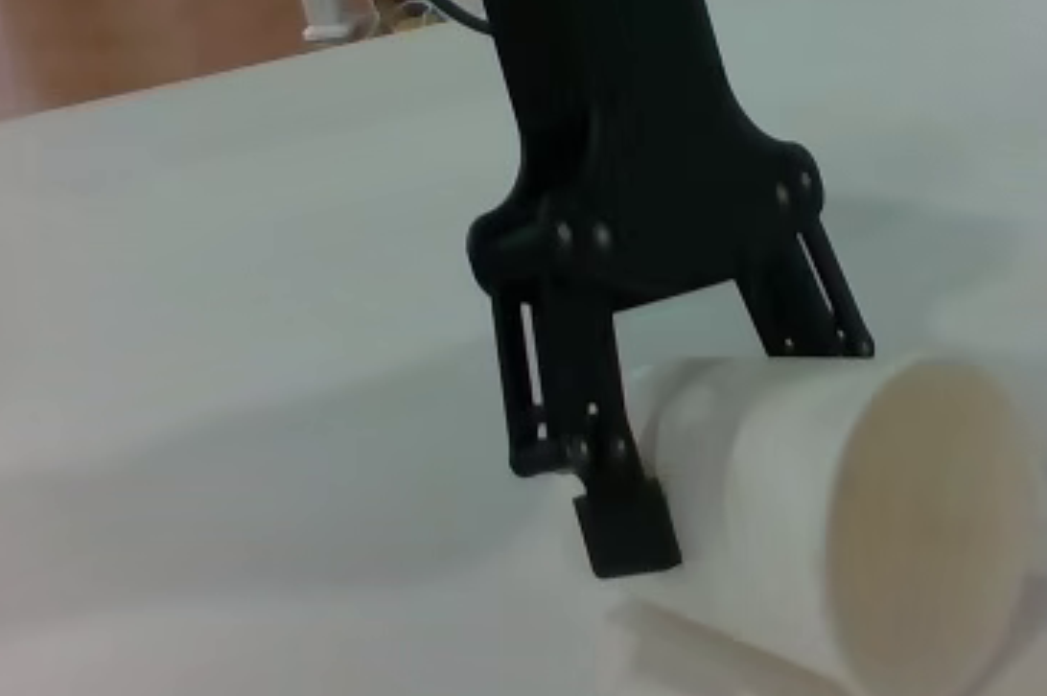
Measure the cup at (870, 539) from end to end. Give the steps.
Physical span ≈ 7.0 cm
Edges: (680, 537), (1031, 542)
Span in the image = √((1031 - 680)² + (542 - 537)²) = 351 px
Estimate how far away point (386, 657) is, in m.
0.387
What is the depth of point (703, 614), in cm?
34.4
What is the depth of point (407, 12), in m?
2.784
